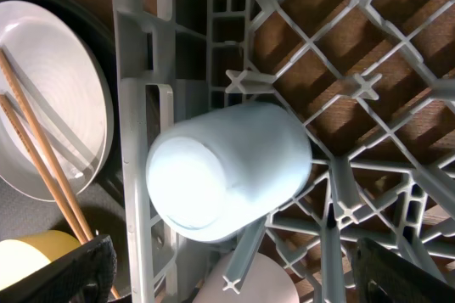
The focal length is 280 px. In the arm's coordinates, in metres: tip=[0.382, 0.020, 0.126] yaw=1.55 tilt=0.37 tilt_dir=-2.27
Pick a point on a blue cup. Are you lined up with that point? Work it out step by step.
Blue cup: at (227, 175)
Where the gripper would land: (250, 212)
Error right in the picture ~ -0.009 m
Error up in the picture ~ 0.018 m
Picture right, in the arm's axes = (cos(yaw), sin(yaw)) = (cos(1.55), sin(1.55)) = (0.021, 1.000)
Picture up, in the arm's axes = (-sin(yaw), cos(yaw)) = (-1.000, 0.021)
Move = error right * picture right + error up * picture up = -0.009 * (0.021, 1.000) + 0.018 * (-1.000, 0.021) = (-0.018, -0.009) m
Goal = tip + move = (0.382, 0.020) + (-0.018, -0.009) = (0.364, 0.011) m
Length of the move = sqrt((-0.018)**2 + (-0.009)**2) = 0.02012 m
Lined up (within 0.02 m)? 0.02012 >= 0.02, so no
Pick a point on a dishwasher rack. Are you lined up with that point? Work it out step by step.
Dishwasher rack: at (133, 125)
Where the gripper would land: (250, 212)
Error right in the picture ~ -0.061 m
Error up in the picture ~ 0.038 m
Picture right, in the arm's axes = (cos(yaw), sin(yaw)) = (cos(1.55), sin(1.55)) = (0.021, 1.000)
Picture up, in the arm's axes = (-sin(yaw), cos(yaw)) = (-1.000, 0.021)
Move = error right * picture right + error up * picture up = -0.061 * (0.021, 1.000) + 0.038 * (-1.000, 0.021) = (-0.039, -0.060) m
Goal = tip + move = (0.382, 0.020) + (-0.039, -0.060) = (0.343, -0.040) m
Length of the move = sqrt((-0.039)**2 + (-0.060)**2) = 0.072 m
Lined up (within 0.02 m)? 0.072 >= 0.02, so no
